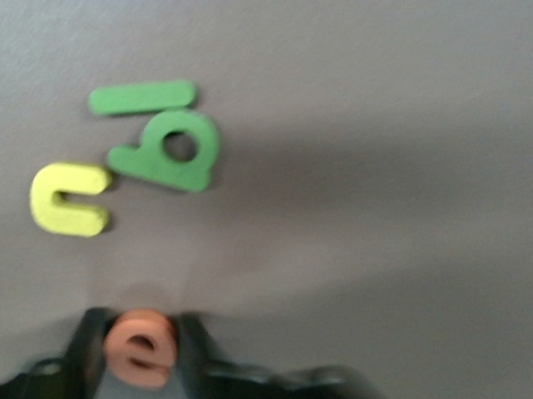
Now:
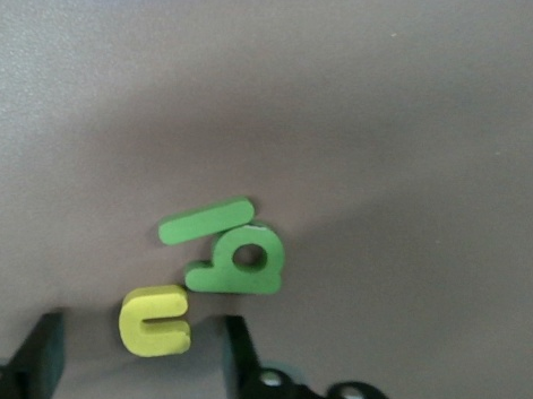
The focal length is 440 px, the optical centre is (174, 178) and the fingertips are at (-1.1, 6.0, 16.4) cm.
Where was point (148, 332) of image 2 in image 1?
[58, 206]
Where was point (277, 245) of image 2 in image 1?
[212, 138]
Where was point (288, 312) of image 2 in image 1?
[214, 221]
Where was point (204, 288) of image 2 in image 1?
[127, 170]
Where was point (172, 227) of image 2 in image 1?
[104, 95]
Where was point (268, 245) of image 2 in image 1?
[203, 136]
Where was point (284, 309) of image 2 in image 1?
[210, 213]
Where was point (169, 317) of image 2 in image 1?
[83, 194]
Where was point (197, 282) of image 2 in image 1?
[120, 161]
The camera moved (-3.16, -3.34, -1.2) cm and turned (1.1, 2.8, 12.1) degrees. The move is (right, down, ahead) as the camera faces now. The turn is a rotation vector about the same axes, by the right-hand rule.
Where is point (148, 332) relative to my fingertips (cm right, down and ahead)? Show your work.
Same point in image 1: (58, 206)
Lens distortion: small
Without the rotation = (58, 206) rotated by (-1.1, -2.8, -12.1) degrees = (44, 241)
Disparity in x = 44 - 148 = -104 px
Pixels from centre = 44 - 174 = -130 px
Depth = (focal length × move right - pixels from centre × move ahead) / disparity = (440 × (-3.16) - (-130) × (-1.2)) / (-104) = (-1390.4 - 156) / (-104) = -1546.4 / (-104) = 14.9 cm
Right of the camera = (x - centre x) × depth / focal length = (148 - 174) × 14.9 / 440 = -0.9 cm
Down from the camera = (y - centre y) × depth / focal length = (332 - 178) × 14.9 / 440 = 5.2 cm
From the fingertips = (right, down, depth) - fingertips = (-0.9, 5.2, 14.9) - (-1.1, 6.0, 16.4) = (0.2, -0.8, -1.5) cm
Between the fingers? yes
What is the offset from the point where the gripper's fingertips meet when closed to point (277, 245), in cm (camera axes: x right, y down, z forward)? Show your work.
Same point in image 1: (212, 138)
Lens distortion: small
Without the rotation = (212, 138) rotated by (-1.1, -2.8, -12.1) degrees = (182, 142)
Disparity in y = 142 - 245 = -103 px
Pixels from centre = 142 - 178 = -36 px
Depth = (focal length × move down - pixels from centre × move ahead) / disparity = (440 × (-3.34) - (-36) × (-1.2)) / (-103) = (-1469.6 - 43.2) / (-103) = -1512.8 / (-103) = 14.7 cm
Right of the camera = (x - centre x) × depth / focal length = (277 - 174) × 14.7 / 440 = 3.4 cm
Down from the camera = (y - centre y) × depth / focal length = (245 - 178) × 14.7 / 440 = 2.2 cm
From the fingertips = (right, down, depth) - fingertips = (3.4, 2.2, 14.7) - (-1.1, 6.0, 16.4) = (4.5, -3.8, -1.7) cm
Between the fingers? no
